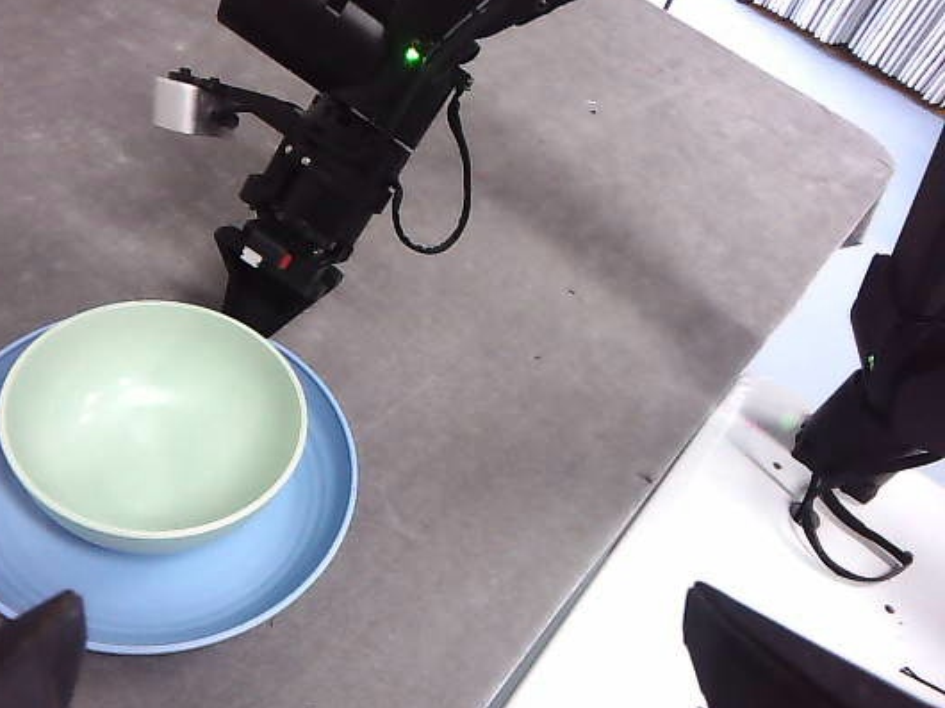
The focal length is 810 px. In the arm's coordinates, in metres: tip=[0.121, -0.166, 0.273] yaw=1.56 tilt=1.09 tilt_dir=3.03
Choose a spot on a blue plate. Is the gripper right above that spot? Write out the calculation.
Blue plate: at (150, 605)
Where the gripper would land: below the picture
Offset right in the picture ~ -0.064 m
Offset up in the picture ~ 0.121 m
Picture right, in the arm's axes = (cos(yaw), sin(yaw)) = (cos(1.56), sin(1.56)) = (0.011, 1.000)
Picture up, in the arm's axes = (-sin(yaw), cos(yaw)) = (-1.000, 0.011)
Move = offset right * picture right + offset up * picture up = -0.064 * (0.011, 1.000) + 0.121 * (-1.000, 0.011) = (-0.122, -0.063) m
Goal = tip + move = (0.121, -0.166) + (-0.122, -0.063) = (-0.001, -0.229) m
Length of the move = sqrt((-0.122)**2 + (-0.063)**2) = 0.137 m
Lined up (within 0.02 m)? 0.137 >= 0.02, so no
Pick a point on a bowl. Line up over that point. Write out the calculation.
Bowl: at (154, 418)
Where the gripper would land: below the picture
Offset right in the picture ~ -0.082 m
Offset up in the picture ~ 0.227 m
Picture right, in the arm's axes = (cos(yaw), sin(yaw)) = (cos(1.56), sin(1.56)) = (0.011, 1.000)
Picture up, in the arm's axes = (-sin(yaw), cos(yaw)) = (-1.000, 0.011)
Move = offset right * picture right + offset up * picture up = -0.082 * (0.011, 1.000) + 0.227 * (-1.000, 0.011) = (-0.228, -0.080) m
Goal = tip + move = (0.121, -0.166) + (-0.228, -0.080) = (-0.107, -0.246) m
Length of the move = sqrt((-0.228)**2 + (-0.080)**2) = 0.242 m
Lined up before the move (within 0.02 m)? 0.242 >= 0.02, so no
